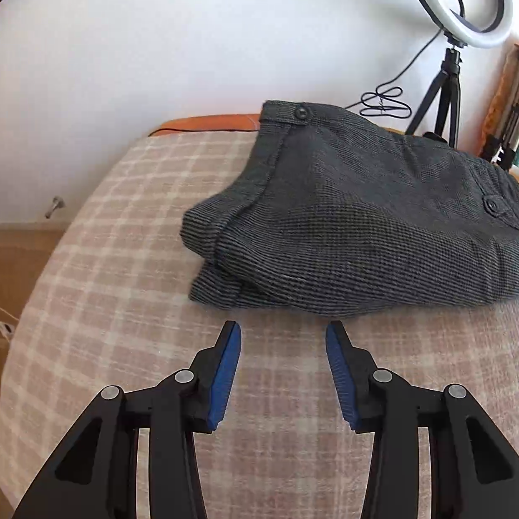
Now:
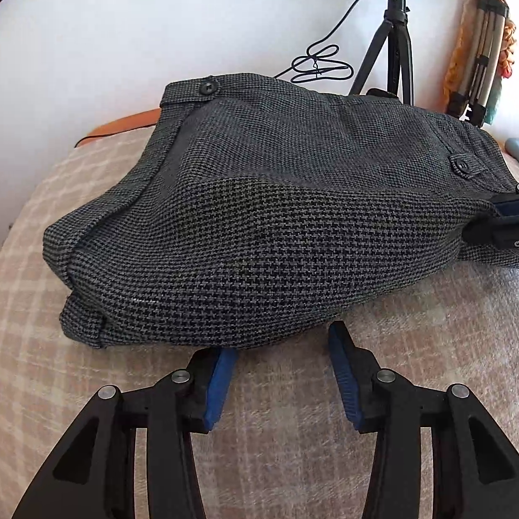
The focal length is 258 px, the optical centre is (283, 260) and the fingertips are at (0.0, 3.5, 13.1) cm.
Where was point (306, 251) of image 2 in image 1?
[397, 266]
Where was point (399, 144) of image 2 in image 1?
[447, 184]
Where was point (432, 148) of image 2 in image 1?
[470, 190]
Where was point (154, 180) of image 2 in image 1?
[268, 186]
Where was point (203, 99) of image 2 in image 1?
[298, 123]
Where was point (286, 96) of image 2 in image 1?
[363, 131]
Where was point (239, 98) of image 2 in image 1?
[328, 127]
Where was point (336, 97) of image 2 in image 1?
[400, 137]
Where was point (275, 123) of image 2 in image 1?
[358, 155]
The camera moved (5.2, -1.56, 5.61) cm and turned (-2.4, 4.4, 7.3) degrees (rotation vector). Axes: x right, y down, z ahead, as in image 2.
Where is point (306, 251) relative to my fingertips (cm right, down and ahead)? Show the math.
Match in image 1: (397, 266)
Lens distortion: too large to triangulate
Depth by eye ≈ 9.7 cm
Right of the camera = (x - centre x) · depth / focal length = (306 - 283) · 9.7 / 258 = 0.9 cm
Down from the camera = (y - centre y) · depth / focal length = (251 - 260) · 9.7 / 258 = -0.3 cm
Offset = (right, down, depth) - fingertips = (0.9, -0.3, 9.7) - (0.0, 3.5, 13.1) = (0.9, -3.8, -3.4) cm
Between the fingers? no
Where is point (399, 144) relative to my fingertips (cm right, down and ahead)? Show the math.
Match in image 1: (447, 184)
Lens distortion: too large to triangulate
Depth by eye ≈ 20.9 cm
Right of the camera ≈ 11.0 cm
Down from the camera ≈ -11.1 cm
Offset = (right, down, depth) - fingertips = (11.0, -11.1, 20.9) - (0.0, 3.5, 13.1) = (11.0, -14.6, 7.8) cm
Between the fingers? no
